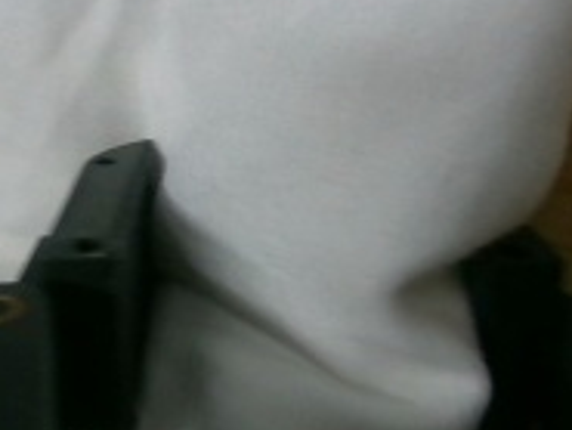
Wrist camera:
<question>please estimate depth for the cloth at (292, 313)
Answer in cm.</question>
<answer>I'd say 8.2 cm.</answer>
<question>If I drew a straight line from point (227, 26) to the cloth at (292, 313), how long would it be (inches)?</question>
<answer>Somewhere around 1.5 in.</answer>
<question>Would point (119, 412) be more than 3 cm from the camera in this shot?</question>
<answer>Yep.</answer>
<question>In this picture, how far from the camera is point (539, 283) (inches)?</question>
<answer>Estimated at 3.0 in.</answer>
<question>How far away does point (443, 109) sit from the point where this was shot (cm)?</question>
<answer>Approximately 7.4 cm.</answer>
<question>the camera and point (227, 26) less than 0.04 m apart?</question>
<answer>Nope.</answer>
